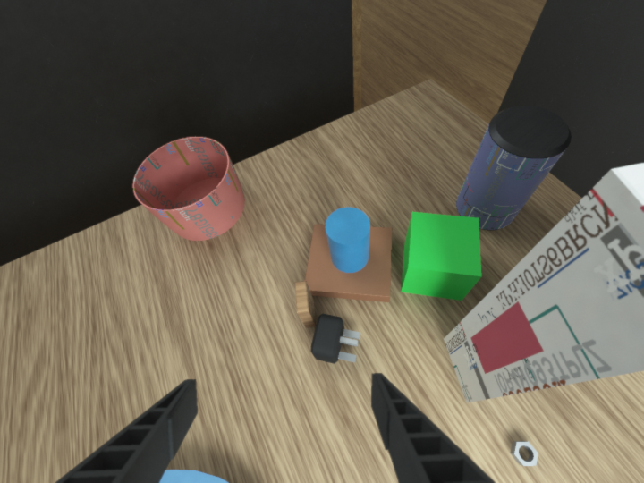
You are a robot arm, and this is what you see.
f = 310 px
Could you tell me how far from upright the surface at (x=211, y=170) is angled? 6°
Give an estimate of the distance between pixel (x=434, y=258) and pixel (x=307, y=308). 12.4 centimeters
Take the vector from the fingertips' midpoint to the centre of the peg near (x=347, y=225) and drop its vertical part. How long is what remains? 15.2 centimeters
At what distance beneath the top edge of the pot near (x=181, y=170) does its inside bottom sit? 7.0 centimeters
